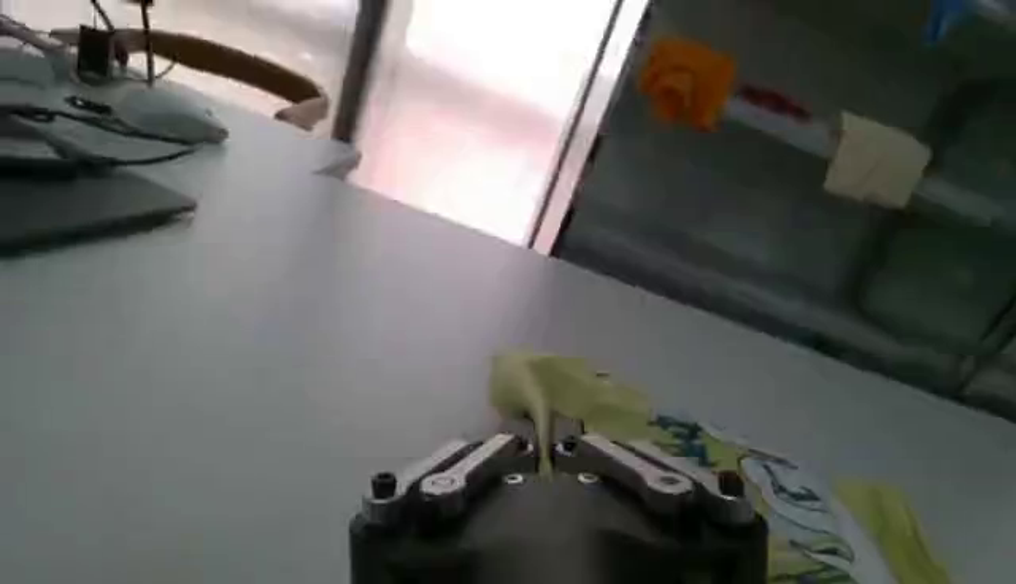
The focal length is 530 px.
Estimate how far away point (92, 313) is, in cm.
26.0
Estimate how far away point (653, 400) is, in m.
0.388
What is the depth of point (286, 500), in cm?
20.3
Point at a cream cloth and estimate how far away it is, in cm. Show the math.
Position in the image: (877, 161)
Opposite edges: (836, 152), (922, 173)
Apparent size = √((922 - 836)² + (173 - 152)²) = 89 px
Actual size ≈ 19.8 cm
Distance from the camera = focal length × actual size / apparent size = 530 × 19.8 / 89 = 117.9 cm
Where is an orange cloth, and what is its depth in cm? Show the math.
Position in the image: (689, 81)
Opposite edges: (643, 64), (725, 101)
Apparent size = √((725 - 643)² + (101 - 64)²) = 90 px
Actual size ≈ 18.6 cm
Distance from the camera = focal length × actual size / apparent size = 530 × 18.6 / 90 = 109.5 cm
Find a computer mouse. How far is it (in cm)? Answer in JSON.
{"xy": [157, 110], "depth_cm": 54.4}
